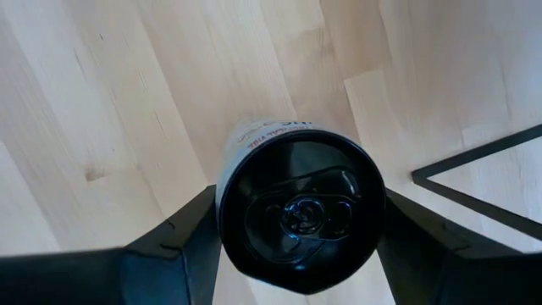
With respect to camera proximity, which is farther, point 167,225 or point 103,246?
point 103,246

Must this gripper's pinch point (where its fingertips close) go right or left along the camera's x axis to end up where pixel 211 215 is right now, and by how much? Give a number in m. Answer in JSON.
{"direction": "left", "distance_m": 0.028}

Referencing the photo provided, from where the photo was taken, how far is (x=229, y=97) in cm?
22.7

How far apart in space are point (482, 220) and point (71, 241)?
1.240 feet

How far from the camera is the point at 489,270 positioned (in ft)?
0.169

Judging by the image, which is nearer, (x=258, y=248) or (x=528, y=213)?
(x=258, y=248)

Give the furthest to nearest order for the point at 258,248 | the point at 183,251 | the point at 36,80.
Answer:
the point at 36,80
the point at 258,248
the point at 183,251

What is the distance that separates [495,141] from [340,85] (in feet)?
0.509

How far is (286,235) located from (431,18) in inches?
9.25

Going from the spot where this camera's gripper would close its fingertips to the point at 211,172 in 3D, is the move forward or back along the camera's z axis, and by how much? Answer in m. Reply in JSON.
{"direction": "forward", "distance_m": 0.128}

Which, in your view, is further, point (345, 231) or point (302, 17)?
point (302, 17)

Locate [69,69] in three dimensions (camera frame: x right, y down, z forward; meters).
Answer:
(-0.158, -0.064, 0.215)

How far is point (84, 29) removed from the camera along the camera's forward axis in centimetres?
21.1

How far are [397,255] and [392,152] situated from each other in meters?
0.180

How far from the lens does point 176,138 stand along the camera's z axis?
0.230 metres

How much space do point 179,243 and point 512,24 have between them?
312mm

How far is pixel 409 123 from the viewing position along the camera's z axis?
0.242m

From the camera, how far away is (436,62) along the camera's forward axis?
234 mm

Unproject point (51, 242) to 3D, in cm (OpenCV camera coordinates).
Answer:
(-19.0, 7.9, 23.8)

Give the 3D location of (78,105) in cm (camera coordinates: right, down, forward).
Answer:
(-15.4, -3.7, 22.0)

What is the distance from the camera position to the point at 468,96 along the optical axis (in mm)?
241

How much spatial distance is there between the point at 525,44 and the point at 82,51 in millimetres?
368

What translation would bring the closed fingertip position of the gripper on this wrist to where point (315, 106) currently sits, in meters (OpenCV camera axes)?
(0.028, -0.057, 0.124)

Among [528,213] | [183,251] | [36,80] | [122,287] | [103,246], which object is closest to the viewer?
[122,287]

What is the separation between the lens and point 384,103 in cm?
23.7

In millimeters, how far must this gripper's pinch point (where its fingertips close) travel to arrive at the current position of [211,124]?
141

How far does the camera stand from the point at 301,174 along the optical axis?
0.086m
